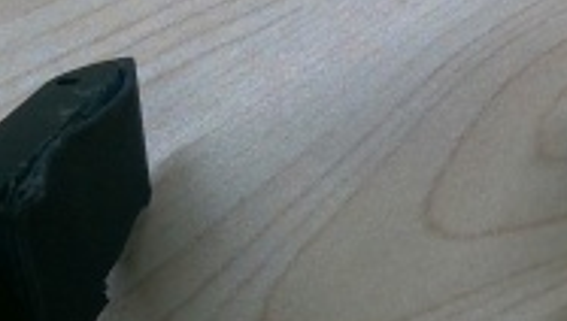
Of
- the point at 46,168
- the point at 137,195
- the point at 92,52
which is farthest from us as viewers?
the point at 92,52

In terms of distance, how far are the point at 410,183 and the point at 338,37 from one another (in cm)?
2.9

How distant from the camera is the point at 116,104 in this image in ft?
0.273

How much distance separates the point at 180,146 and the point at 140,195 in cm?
1.3

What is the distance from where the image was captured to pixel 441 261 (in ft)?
0.326

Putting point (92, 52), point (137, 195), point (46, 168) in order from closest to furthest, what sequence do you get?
point (46, 168), point (137, 195), point (92, 52)

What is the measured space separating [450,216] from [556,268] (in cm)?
1.8

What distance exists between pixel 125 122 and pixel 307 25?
0.043 meters

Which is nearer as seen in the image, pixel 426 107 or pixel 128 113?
pixel 128 113

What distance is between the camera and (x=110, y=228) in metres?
0.084

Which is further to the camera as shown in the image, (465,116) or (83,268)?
(465,116)

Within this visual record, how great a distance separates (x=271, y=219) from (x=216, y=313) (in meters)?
0.016

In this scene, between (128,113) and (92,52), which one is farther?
(92,52)

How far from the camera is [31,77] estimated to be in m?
0.116

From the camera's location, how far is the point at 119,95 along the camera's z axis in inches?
3.33

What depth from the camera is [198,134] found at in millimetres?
110

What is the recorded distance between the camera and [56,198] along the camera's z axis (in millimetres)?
71

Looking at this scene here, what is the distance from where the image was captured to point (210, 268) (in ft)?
0.335

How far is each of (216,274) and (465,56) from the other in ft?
0.181

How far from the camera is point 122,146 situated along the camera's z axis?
8.6 cm

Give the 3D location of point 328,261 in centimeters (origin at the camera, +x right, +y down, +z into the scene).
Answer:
(0.7, 1.5, 10.1)

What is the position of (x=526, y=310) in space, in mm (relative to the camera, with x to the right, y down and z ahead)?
(36, 22, 96)

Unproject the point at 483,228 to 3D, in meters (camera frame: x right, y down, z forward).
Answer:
(0.031, 0.011, 0.101)
